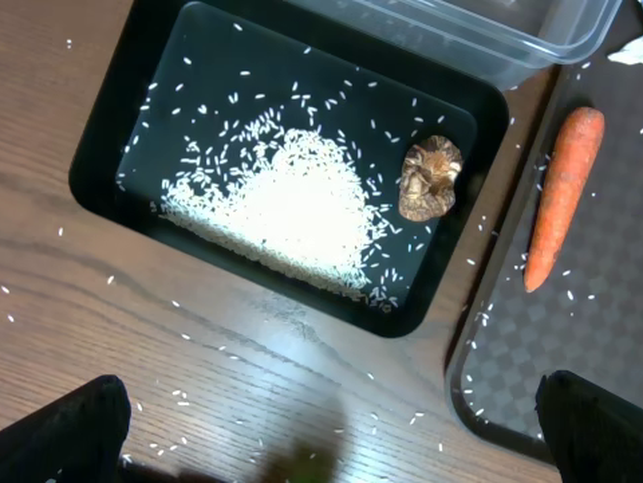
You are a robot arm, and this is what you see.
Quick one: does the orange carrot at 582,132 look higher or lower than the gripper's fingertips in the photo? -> higher
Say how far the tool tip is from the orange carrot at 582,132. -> 0.289m
